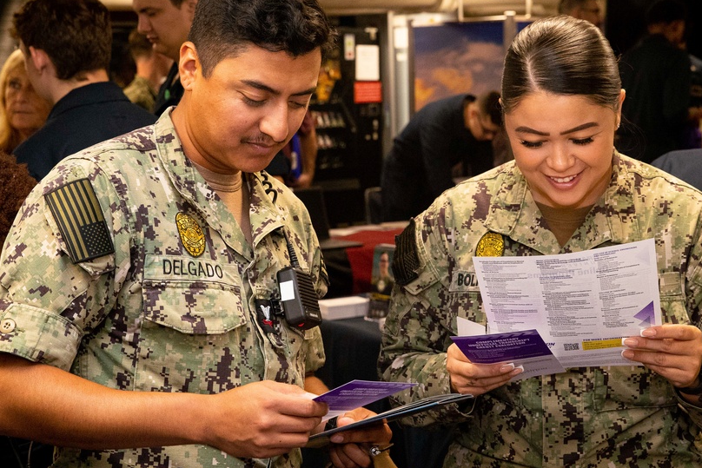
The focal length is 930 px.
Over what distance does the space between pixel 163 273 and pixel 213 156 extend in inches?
10.2

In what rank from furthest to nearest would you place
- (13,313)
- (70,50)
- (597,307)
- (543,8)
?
(543,8) > (70,50) > (597,307) > (13,313)

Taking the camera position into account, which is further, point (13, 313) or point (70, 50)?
point (70, 50)

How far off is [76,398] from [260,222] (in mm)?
500

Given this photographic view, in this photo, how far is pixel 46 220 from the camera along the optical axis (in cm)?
155

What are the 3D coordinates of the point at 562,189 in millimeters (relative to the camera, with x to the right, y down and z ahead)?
(448, -94, 1962)

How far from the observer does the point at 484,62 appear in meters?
10.2

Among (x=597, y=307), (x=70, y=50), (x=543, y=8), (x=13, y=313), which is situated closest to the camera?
(x=13, y=313)

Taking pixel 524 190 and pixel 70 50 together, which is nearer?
pixel 524 190

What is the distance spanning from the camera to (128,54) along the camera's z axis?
6.20m

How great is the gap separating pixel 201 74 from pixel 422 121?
455 cm

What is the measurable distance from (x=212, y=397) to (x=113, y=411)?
0.51 ft

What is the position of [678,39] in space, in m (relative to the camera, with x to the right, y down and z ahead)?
(2.30, -1.37, 6.49)

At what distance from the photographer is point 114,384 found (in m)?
1.62

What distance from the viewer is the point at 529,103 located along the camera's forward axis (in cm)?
194

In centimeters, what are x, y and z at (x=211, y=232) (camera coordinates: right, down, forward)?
(-26, 0, 175)

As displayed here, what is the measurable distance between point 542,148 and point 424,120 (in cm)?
427

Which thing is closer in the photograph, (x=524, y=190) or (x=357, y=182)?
(x=524, y=190)

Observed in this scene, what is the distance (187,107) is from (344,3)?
8769 millimetres

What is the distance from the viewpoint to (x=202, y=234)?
1735 mm

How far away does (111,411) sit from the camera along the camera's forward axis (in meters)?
1.50

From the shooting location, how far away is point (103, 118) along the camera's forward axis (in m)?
3.24

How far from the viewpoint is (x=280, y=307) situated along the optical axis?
1.79 m
